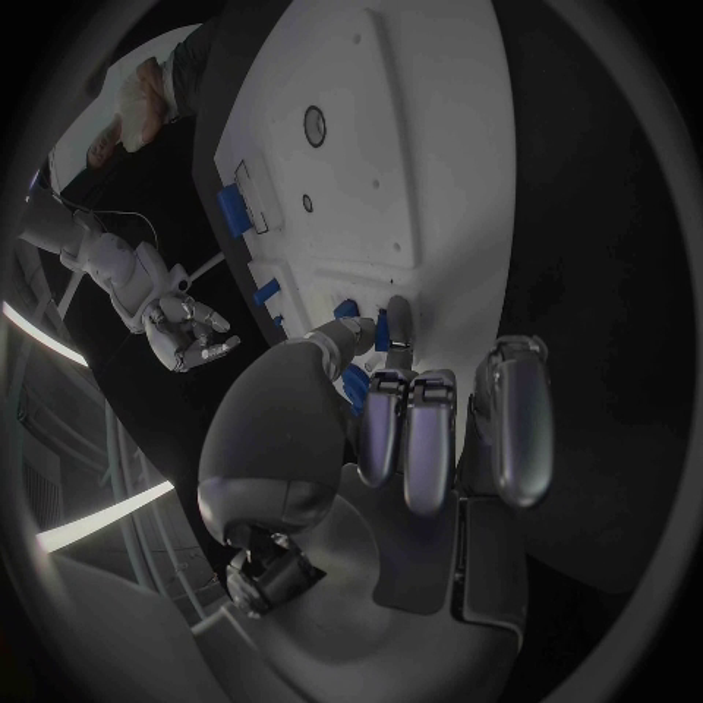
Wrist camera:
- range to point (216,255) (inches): 42.7
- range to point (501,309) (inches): 3.5
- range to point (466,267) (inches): 3.6
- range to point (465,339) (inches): 4.6
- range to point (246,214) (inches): 9.0
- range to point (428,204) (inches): 3.5
